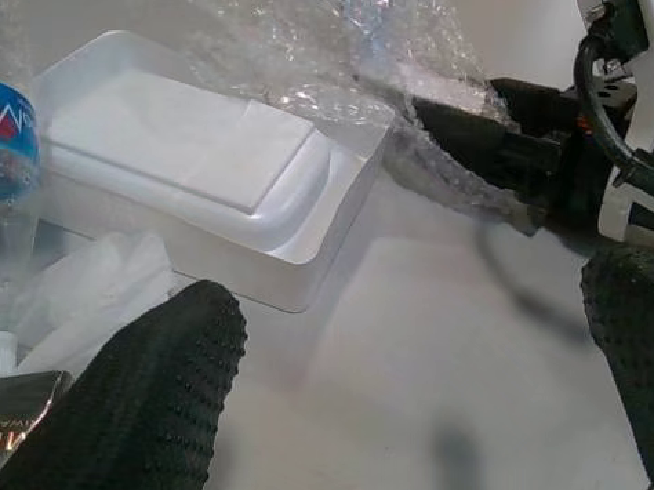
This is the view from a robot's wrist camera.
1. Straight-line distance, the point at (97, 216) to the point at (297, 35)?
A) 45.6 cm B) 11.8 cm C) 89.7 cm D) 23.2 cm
B
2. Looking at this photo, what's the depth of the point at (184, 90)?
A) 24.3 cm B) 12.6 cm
A
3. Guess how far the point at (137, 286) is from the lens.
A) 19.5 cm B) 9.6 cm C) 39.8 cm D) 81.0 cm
A
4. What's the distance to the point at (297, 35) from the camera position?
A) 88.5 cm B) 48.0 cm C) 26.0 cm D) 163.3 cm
C
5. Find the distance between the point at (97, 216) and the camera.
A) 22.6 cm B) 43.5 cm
A
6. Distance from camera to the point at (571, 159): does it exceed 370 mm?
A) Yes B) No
B
